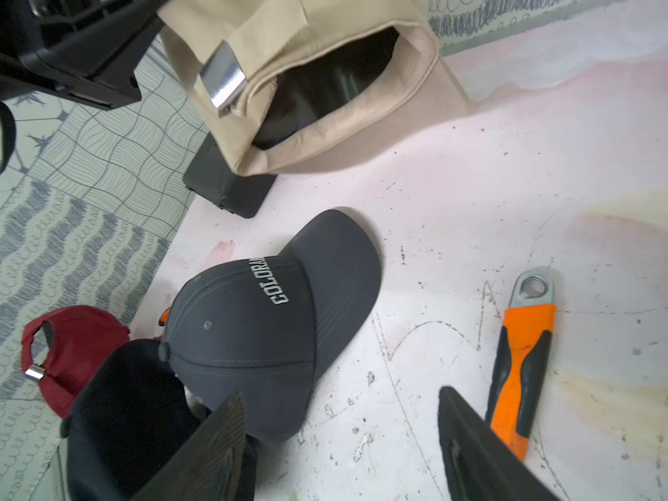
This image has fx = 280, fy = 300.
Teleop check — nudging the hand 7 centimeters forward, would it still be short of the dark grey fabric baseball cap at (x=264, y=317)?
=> yes
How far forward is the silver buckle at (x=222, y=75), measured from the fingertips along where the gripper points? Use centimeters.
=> 8.1
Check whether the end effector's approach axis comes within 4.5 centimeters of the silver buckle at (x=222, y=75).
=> no
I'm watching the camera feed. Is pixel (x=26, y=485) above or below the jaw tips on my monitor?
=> below
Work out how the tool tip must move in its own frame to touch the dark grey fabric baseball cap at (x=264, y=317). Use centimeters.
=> 6.6 left, 7.7 down, 13.3 forward
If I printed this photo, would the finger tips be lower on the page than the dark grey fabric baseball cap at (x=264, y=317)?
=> yes
